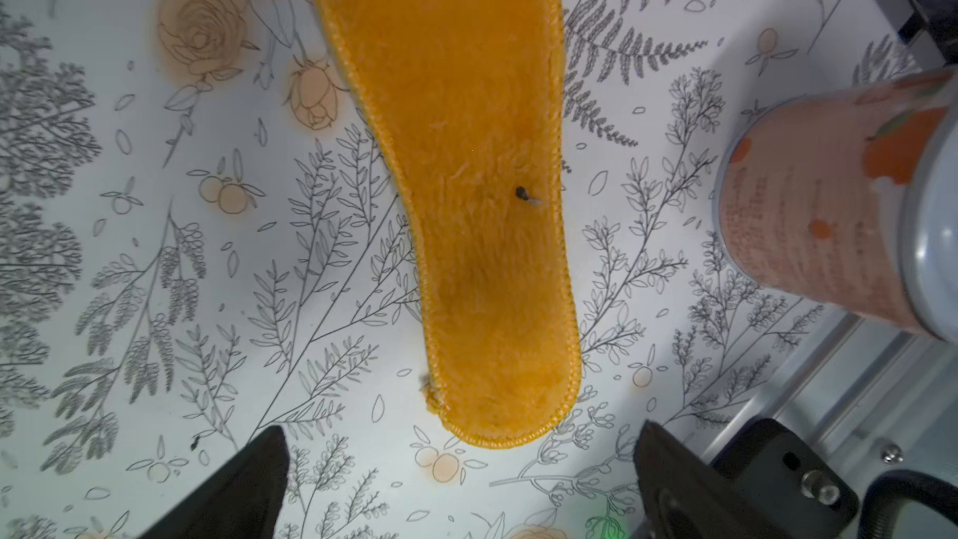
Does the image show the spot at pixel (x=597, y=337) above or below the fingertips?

above

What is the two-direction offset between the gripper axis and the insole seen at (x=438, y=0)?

left by 8 mm, up by 102 mm

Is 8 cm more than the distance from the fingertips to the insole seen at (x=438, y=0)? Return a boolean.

false

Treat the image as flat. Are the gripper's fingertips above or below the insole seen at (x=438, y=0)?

below

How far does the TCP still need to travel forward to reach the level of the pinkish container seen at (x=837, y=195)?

35 mm

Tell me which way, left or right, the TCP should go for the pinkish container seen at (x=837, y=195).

right

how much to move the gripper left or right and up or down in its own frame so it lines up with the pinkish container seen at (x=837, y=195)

right by 109 mm, up by 54 mm

